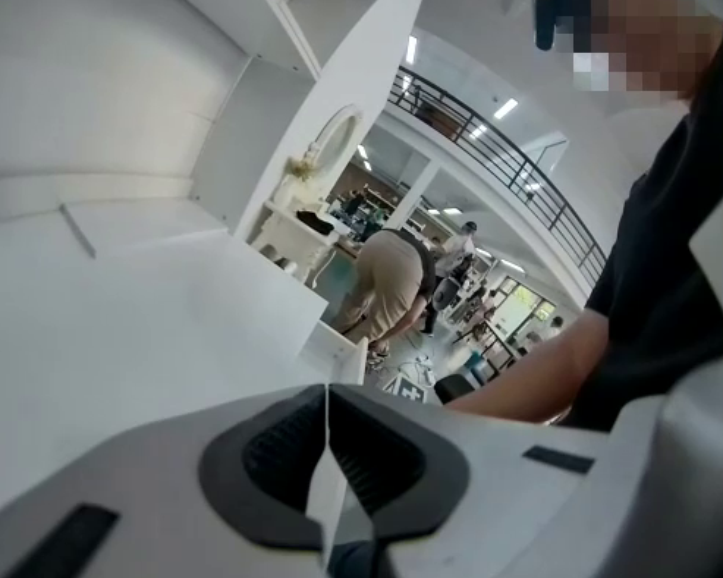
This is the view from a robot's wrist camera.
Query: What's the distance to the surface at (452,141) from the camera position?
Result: The surface at (452,141) sits about 3.481 m away.
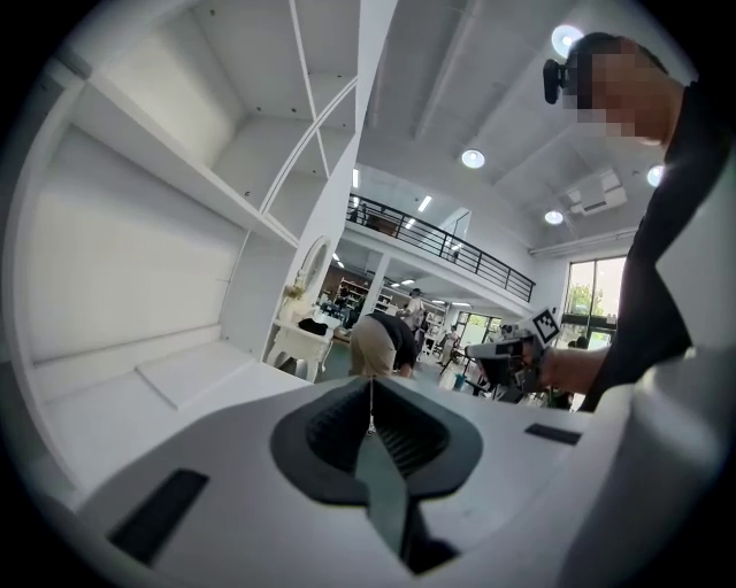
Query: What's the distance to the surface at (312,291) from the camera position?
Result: The surface at (312,291) sits about 1.958 m away.
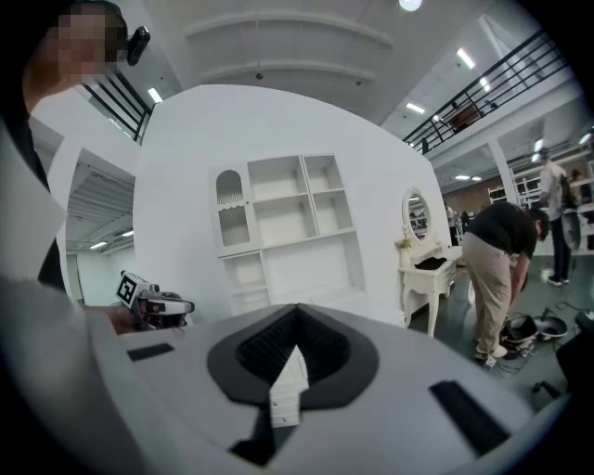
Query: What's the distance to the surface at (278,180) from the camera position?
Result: The surface at (278,180) sits about 1.184 m away.
